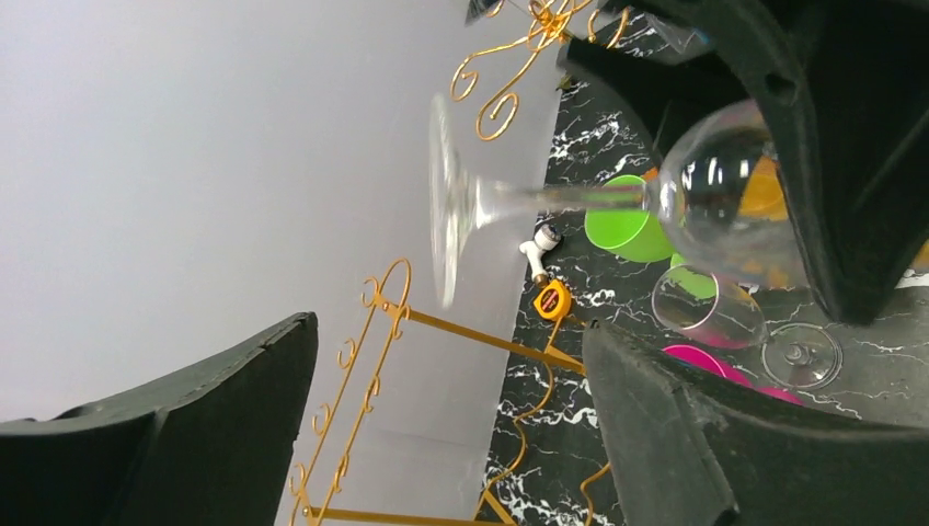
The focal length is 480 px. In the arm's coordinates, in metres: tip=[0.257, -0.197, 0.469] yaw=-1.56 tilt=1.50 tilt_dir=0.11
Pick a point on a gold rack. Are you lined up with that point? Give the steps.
Gold rack: at (398, 309)
Spot straight below the gripper: (896, 476)
Offset right in the picture ≈ -0.254 m
Offset up in the picture ≈ 0.153 m
Picture right, in the arm's axes = (cos(yaw), sin(yaw)) = (cos(-1.56), sin(-1.56)) = (0.011, -1.000)
Picture up, in the arm's axes = (-sin(yaw), cos(yaw)) = (1.000, 0.011)
Move = offset right · picture right + offset up · picture up = -0.254 · (0.011, -1.000) + 0.153 · (1.000, 0.011) = (0.150, 0.256) m
New position = tip + move = (0.257, -0.197) + (0.150, 0.256) = (0.407, 0.059) m
Length of the move = √(0.150² + 0.256²) = 0.297 m
Lined up (within 0.02 m)? 0.297 ≥ 0.02, so no
